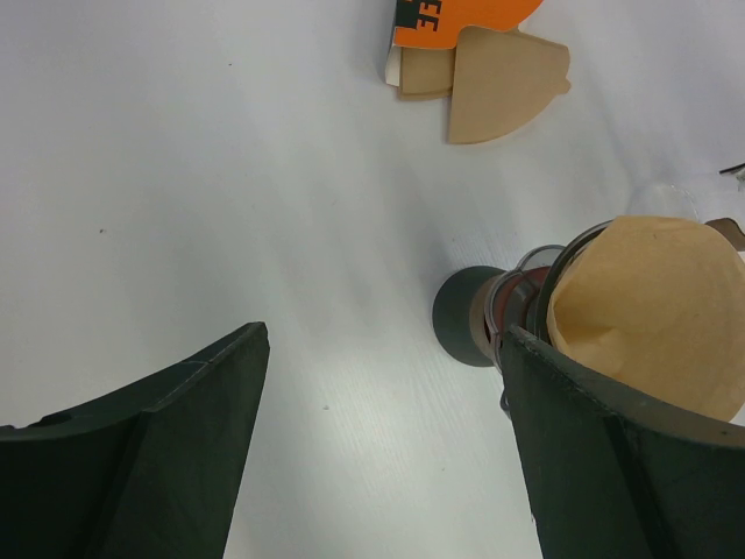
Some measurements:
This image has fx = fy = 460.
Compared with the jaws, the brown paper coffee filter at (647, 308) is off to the right.
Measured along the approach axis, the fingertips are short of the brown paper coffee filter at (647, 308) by 6.5 centimetres.
